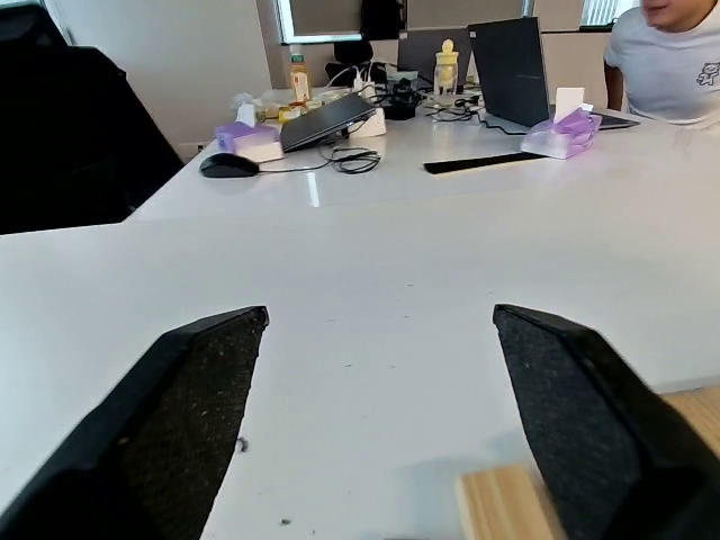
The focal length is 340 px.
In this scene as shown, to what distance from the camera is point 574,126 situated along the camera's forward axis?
634 millimetres

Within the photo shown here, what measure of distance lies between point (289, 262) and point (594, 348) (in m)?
0.335

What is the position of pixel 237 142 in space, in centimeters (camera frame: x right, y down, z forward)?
(-25.7, -28.7, 65.3)

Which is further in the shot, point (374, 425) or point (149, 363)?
point (374, 425)

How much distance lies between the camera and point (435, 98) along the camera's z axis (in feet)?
3.753

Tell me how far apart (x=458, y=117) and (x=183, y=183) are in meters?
0.791

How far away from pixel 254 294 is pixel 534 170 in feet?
1.713

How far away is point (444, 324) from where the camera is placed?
28.0 cm

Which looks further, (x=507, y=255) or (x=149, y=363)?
(x=507, y=255)

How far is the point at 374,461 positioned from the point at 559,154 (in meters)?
0.674

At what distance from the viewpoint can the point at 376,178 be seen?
1.958 ft

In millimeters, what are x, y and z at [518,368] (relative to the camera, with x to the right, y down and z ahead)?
(36, 19, 85)

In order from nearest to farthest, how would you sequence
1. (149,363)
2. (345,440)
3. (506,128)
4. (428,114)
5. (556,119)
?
1. (149,363)
2. (345,440)
3. (556,119)
4. (506,128)
5. (428,114)

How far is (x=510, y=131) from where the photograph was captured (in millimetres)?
839

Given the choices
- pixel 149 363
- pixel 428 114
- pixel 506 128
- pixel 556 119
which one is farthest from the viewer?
pixel 428 114

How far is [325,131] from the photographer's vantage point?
745 millimetres

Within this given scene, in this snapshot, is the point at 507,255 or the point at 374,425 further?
the point at 507,255

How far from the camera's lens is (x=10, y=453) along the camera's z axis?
0.650 ft

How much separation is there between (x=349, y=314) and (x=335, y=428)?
0.355 ft

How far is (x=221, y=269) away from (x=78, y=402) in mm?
170

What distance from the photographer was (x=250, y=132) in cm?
66.5

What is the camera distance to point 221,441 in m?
0.073

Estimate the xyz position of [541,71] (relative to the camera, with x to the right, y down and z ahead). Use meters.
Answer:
(0.352, -0.461, 0.712)
